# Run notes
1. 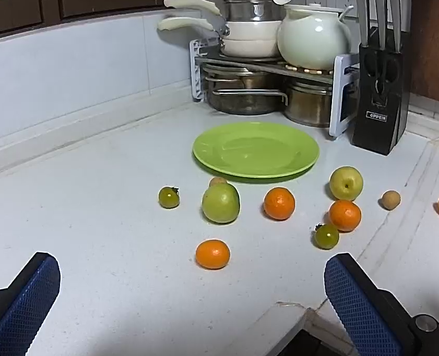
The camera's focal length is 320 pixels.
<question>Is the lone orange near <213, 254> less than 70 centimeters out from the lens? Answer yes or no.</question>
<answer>Yes.</answer>
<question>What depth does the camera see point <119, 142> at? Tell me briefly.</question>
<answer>63.0 centimeters, roughly.</answer>
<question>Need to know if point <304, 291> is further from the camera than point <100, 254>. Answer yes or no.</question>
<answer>No.</answer>
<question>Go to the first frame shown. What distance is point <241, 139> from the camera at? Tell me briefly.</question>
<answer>Estimated at 62.2 centimeters.</answer>
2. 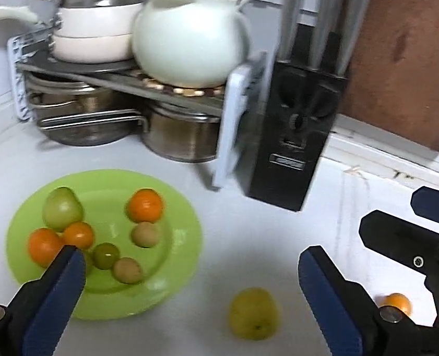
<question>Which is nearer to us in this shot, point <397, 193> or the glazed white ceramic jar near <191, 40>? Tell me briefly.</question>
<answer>The glazed white ceramic jar near <191, 40>.</answer>
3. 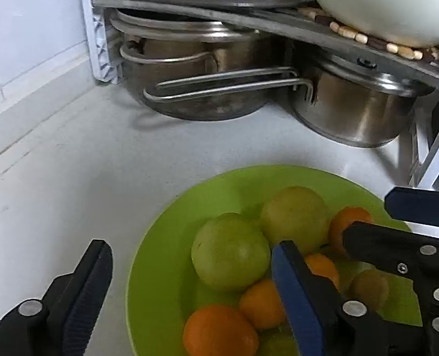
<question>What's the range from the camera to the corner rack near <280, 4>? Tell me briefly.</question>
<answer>About 25.1 centimeters from the camera.</answer>
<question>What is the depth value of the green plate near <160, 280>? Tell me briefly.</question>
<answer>Close to 19.9 centimeters.</answer>
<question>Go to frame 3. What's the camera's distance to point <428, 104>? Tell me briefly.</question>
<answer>Close to 37.5 centimeters.</answer>
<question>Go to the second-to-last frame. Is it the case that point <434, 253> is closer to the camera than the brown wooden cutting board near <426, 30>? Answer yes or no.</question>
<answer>Yes.</answer>
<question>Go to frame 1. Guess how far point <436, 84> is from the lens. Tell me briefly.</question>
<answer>Roughly 56.0 centimeters.</answer>
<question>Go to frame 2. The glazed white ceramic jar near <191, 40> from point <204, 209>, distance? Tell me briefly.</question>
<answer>approx 21.1 centimeters</answer>
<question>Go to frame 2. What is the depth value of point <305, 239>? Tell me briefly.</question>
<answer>It's 39.6 centimeters away.</answer>
